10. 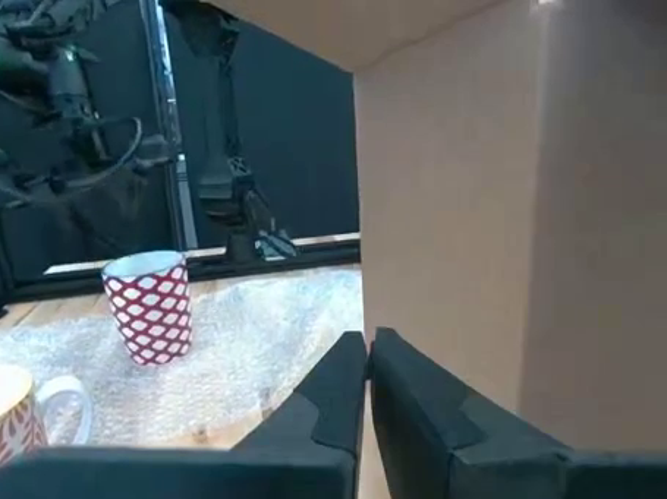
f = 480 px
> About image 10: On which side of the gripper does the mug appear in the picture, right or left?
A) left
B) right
A) left
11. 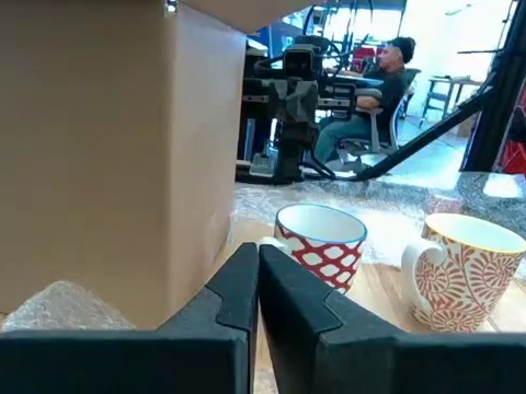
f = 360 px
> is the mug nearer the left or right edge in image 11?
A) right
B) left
A) right
